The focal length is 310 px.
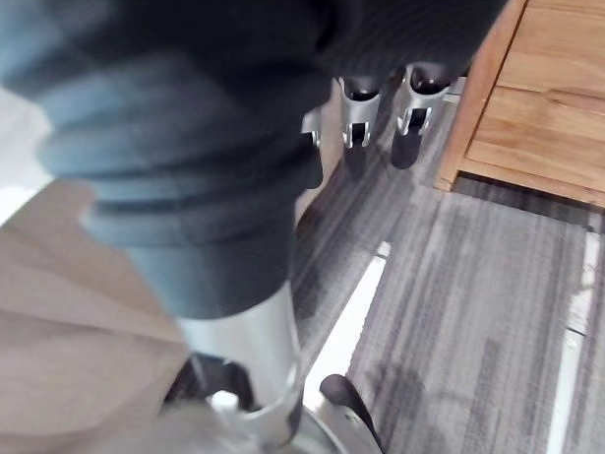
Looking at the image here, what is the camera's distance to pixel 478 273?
0.747m

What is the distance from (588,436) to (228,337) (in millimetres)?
761

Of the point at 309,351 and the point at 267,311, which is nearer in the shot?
the point at 267,311

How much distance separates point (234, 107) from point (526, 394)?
29.87 inches

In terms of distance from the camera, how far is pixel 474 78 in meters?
0.618

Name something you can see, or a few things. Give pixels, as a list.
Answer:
- wooden cabinet (562, 98)

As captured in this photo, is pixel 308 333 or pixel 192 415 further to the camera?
pixel 308 333

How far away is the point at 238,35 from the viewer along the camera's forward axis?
6.6 cm

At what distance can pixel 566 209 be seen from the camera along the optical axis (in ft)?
2.699

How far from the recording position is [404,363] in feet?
2.121

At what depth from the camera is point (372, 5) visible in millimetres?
74

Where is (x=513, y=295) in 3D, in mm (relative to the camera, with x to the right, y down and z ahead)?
(468, 154, 704)

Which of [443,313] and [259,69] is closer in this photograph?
[259,69]

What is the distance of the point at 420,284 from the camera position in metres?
0.750

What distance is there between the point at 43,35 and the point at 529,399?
2.605ft

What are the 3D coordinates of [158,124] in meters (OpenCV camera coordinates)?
(-0.033, -0.024, 0.072)

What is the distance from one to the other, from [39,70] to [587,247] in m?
1.003

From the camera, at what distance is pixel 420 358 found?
0.648m
